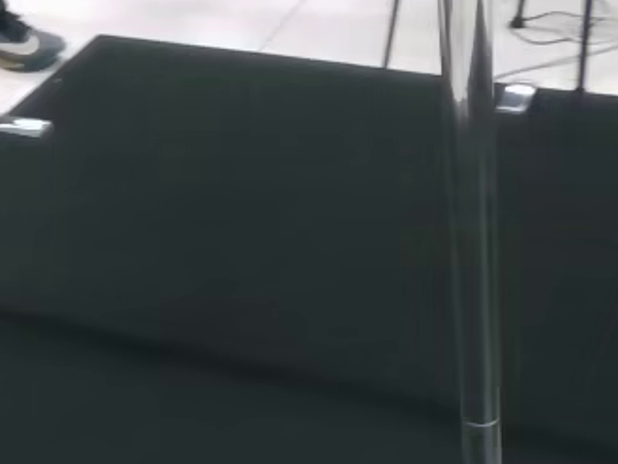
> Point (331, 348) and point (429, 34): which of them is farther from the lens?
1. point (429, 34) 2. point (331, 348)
1.
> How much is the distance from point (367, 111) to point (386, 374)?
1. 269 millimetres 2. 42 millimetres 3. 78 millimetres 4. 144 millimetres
1.
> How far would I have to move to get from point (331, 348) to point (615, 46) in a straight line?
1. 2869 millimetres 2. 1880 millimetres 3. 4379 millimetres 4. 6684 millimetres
2.
